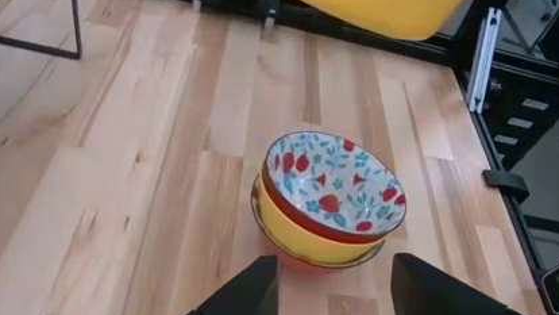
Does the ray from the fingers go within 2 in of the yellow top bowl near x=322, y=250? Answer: No
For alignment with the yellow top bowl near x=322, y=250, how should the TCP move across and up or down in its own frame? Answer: Right by 6 mm, then down by 93 mm
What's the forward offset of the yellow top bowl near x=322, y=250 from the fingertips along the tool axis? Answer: Roughly 200 mm
